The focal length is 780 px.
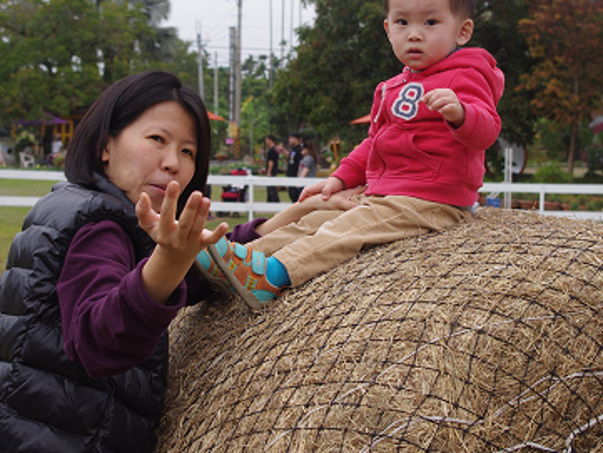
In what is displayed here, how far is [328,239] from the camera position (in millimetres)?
2861

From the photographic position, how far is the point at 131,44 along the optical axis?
137 feet

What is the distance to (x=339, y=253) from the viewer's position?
2.86m

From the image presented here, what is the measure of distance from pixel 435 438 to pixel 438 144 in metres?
1.38

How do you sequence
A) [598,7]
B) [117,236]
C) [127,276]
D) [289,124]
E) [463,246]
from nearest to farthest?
[127,276] < [117,236] < [463,246] < [598,7] < [289,124]

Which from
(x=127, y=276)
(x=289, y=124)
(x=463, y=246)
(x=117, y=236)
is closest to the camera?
(x=127, y=276)

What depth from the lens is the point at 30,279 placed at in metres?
2.18

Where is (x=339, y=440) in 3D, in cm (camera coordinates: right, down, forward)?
(9, 50, 188)

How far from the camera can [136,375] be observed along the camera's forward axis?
2298 millimetres

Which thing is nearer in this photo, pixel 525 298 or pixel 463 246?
pixel 525 298

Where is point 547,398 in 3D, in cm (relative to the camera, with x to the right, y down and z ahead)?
(63, 44, 202)

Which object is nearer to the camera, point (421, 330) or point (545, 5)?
point (421, 330)

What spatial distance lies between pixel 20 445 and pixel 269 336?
2.50 ft

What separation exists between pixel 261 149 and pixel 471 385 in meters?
51.9

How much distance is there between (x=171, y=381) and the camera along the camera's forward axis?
8.96ft

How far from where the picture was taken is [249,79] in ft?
251

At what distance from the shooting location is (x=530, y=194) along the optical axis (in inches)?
680

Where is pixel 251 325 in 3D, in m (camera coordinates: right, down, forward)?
(-0.17, 0.33, 2.66)

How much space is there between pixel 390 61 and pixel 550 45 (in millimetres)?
5292

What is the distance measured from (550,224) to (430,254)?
0.74 meters

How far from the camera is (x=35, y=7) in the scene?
3926 cm

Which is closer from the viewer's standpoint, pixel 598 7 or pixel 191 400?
pixel 191 400

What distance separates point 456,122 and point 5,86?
3855 centimetres
